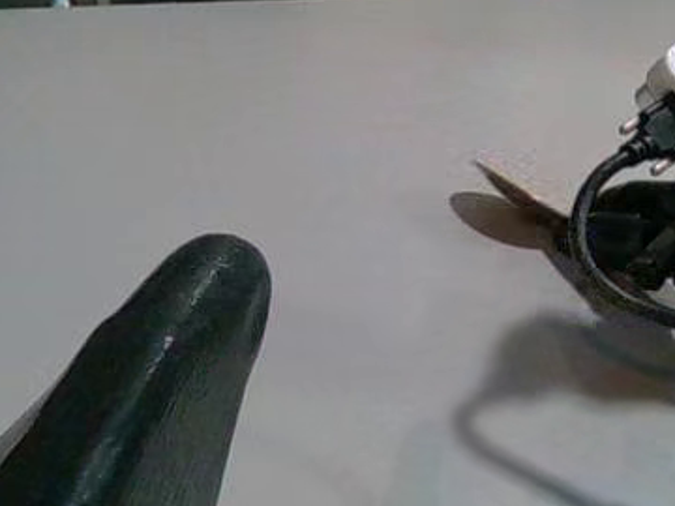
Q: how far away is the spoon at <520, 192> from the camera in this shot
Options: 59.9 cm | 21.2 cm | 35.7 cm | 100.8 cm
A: 35.7 cm
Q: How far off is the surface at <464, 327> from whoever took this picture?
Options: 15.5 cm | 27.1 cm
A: 27.1 cm
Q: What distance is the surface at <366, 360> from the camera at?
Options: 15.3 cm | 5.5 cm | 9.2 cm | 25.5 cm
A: 25.5 cm
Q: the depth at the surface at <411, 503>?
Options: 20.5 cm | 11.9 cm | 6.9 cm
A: 20.5 cm
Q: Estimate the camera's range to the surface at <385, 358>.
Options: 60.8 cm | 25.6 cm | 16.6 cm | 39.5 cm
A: 25.6 cm
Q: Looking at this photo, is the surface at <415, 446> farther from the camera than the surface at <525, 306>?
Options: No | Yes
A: No
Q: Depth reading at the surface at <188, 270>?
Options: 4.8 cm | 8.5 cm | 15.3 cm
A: 8.5 cm
